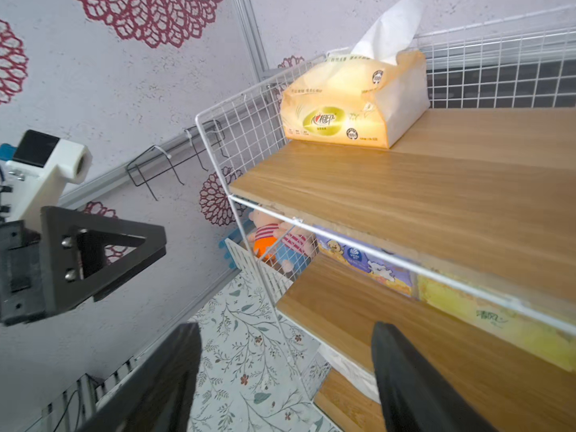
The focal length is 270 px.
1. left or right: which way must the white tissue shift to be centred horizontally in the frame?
left
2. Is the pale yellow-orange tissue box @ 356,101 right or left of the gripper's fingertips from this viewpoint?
right
